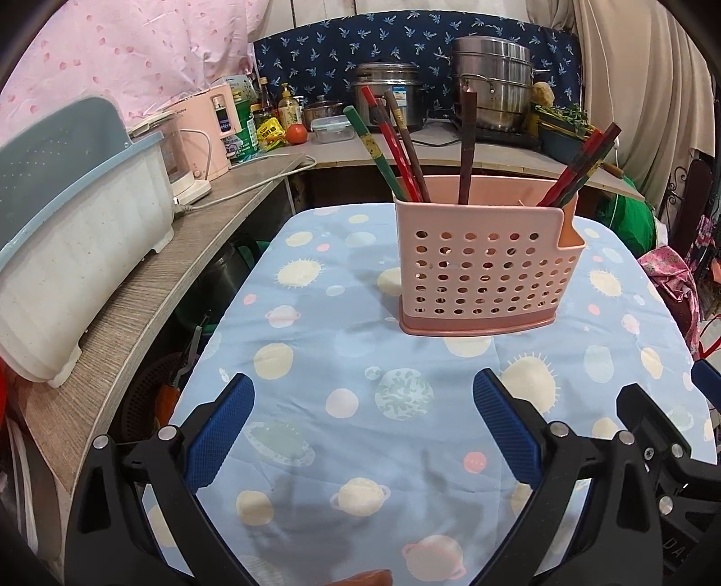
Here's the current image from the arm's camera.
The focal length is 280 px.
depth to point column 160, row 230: 337 millimeters.
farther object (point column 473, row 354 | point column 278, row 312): Point column 278, row 312.
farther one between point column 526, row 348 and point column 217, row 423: Point column 526, row 348.
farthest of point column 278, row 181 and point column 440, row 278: Point column 278, row 181.
